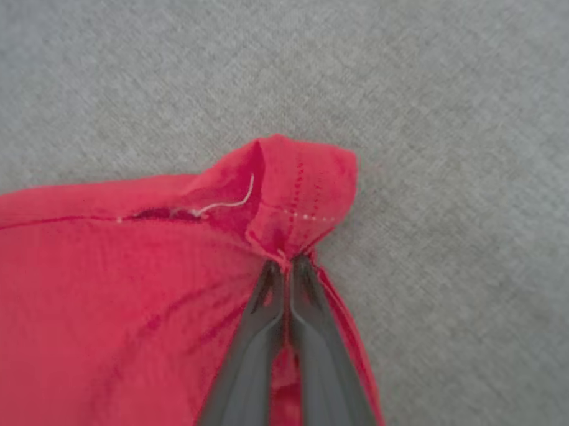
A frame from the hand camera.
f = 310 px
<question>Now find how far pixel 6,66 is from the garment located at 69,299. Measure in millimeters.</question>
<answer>Around 87 mm.</answer>
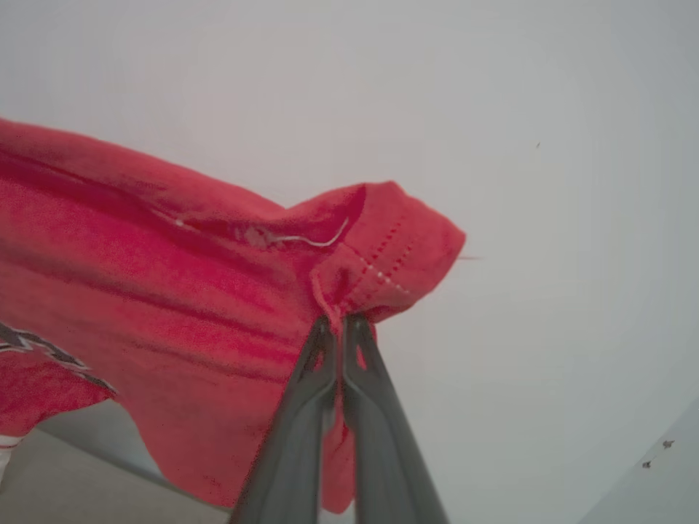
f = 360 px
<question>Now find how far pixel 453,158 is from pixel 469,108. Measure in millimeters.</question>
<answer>Around 49 mm.</answer>
